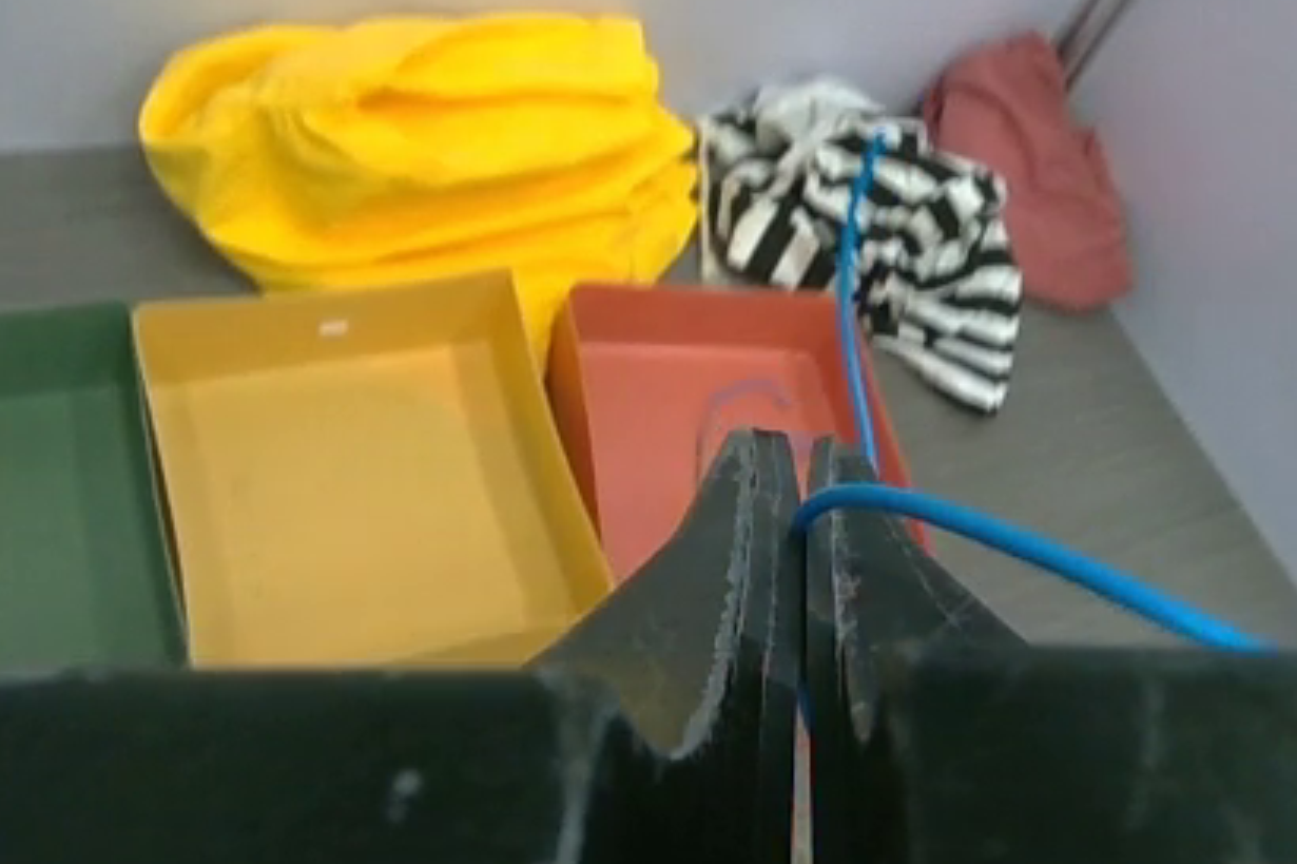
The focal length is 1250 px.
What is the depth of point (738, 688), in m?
0.07
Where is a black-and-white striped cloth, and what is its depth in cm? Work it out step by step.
Position in the image: (937, 280)
Edge pixels: (700, 125), (1021, 309)
Size in pixels = √((1021 - 700)² + (309 - 125)²) = 370 px
Physical size ≈ 26.8 cm
Depth = focal length × physical size / size in pixels = 1250 × 26.8 / 370 = 90.5 cm
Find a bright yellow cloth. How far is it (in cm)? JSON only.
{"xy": [384, 147], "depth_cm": 64.2}
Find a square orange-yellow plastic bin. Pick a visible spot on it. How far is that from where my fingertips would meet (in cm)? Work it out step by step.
Where the fingertips would meet: pixel (797, 463), depth ≈ 14.9 cm
Square orange-yellow plastic bin: pixel (368, 485), depth ≈ 63.7 cm
Forward = object depth - fingertip depth = 63.7 - 14.9 = 48.8 cm
Right of the fingertips ≈ -23.2 cm
Down from the fingertips ≈ 7.2 cm
Total distance = √(forward² + right² + down²) = √(48.8² + (-23.2)² + 7.2²) = 54.5 cm
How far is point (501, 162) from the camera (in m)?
0.68
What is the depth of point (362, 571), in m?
0.61
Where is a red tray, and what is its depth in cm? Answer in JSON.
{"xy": [656, 368], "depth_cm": 76.2}
